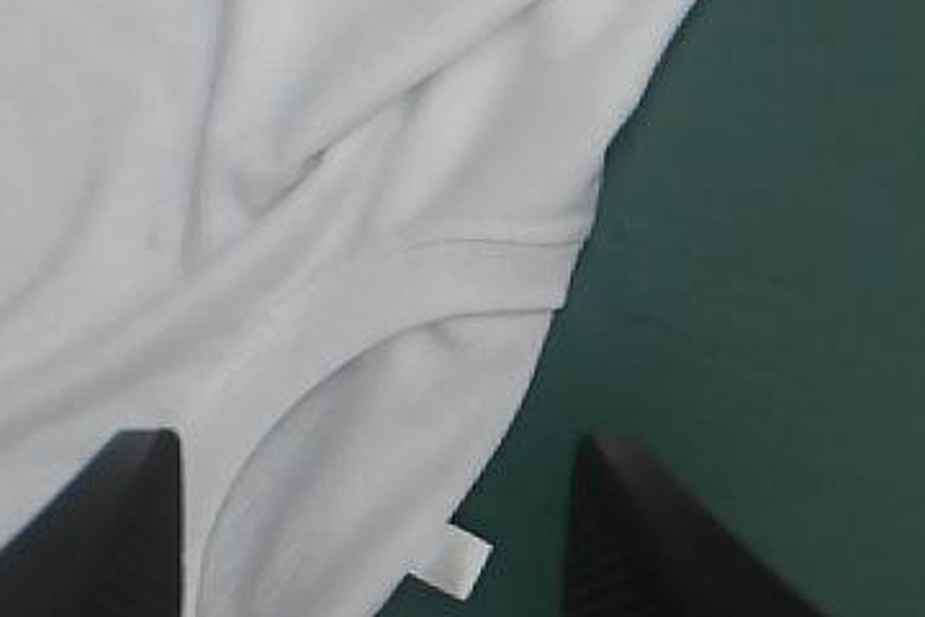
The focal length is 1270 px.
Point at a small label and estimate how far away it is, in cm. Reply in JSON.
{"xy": [461, 559], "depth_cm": 31.5}
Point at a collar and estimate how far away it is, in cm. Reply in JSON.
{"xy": [389, 263], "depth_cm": 32.9}
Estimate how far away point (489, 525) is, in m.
0.320
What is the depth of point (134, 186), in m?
0.347
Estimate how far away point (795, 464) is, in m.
0.313
